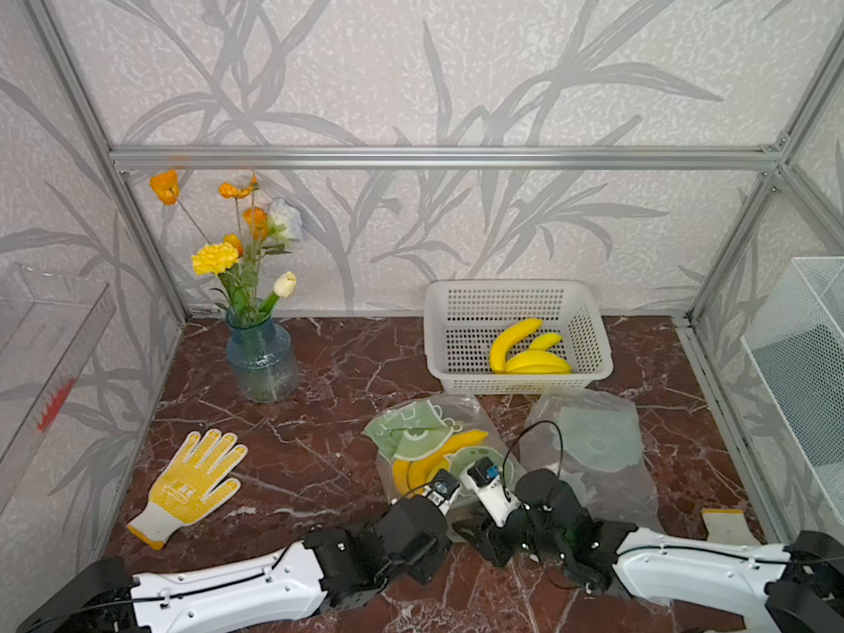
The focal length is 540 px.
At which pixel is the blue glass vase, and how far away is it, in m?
(263, 361), 1.003 m
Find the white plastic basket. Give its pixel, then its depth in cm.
(465, 317), 120.0 cm
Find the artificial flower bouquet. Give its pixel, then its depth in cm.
(247, 293), 97.4 cm
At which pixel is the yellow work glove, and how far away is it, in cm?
(195, 483), 95.9 cm
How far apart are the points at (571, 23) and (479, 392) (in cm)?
63.2
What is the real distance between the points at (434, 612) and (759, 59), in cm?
100.6
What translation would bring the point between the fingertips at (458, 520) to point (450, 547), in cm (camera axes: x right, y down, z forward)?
-2.1, -0.4, -13.5
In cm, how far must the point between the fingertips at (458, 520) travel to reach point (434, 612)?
14.2
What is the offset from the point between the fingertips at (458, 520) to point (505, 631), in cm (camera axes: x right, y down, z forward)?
6.7, 15.5, -4.1
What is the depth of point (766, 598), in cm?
45.0
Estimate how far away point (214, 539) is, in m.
0.906
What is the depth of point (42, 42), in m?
0.797
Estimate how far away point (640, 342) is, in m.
1.189
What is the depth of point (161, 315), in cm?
120.3
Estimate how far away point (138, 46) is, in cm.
83.7
